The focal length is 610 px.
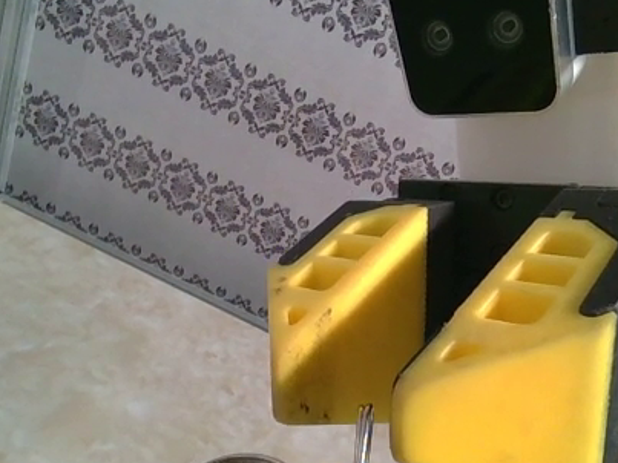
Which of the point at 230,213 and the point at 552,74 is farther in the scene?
the point at 230,213

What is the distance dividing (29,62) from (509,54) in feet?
2.31

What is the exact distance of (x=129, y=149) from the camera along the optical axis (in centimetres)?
73.7

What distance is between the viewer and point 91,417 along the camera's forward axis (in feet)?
1.56

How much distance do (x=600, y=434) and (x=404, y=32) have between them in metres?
0.11

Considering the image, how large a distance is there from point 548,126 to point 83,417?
43.2cm

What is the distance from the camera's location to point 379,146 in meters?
0.66

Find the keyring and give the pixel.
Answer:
(358,449)

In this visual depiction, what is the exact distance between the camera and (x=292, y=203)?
0.71m

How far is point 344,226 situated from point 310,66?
1.742 feet

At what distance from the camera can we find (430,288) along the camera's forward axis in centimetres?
15.4

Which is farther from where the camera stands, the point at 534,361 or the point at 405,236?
the point at 405,236

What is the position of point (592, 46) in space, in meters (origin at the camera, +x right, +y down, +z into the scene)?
(0.067, -0.044, 0.141)

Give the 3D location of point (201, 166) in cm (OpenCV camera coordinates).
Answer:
(-12.3, -7.4, 72.2)

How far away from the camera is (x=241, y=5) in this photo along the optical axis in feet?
2.13

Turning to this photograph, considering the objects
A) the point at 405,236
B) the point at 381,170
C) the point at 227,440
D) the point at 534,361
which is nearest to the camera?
the point at 534,361

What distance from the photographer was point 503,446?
3.68 inches

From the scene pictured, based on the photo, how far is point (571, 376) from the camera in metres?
0.09
